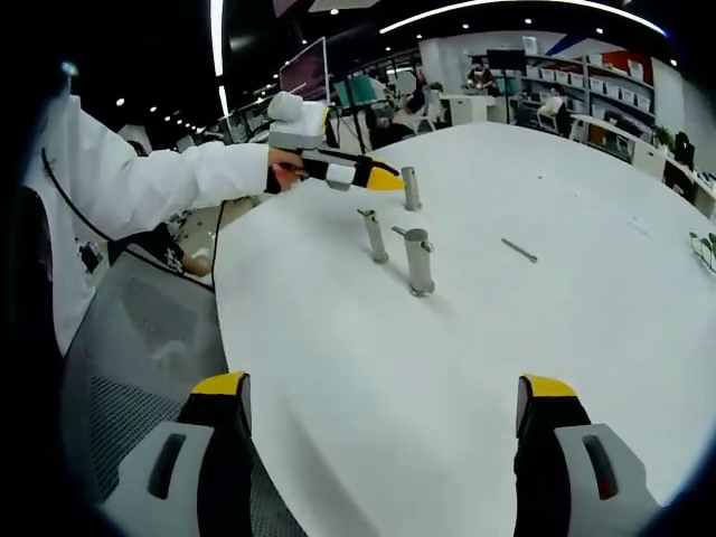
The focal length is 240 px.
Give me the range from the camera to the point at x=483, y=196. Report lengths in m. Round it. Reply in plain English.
Somewhere near 0.34 m.
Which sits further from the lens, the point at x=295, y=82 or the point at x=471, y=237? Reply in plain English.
It would be the point at x=295, y=82.
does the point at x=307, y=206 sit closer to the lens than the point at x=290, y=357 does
Nope.
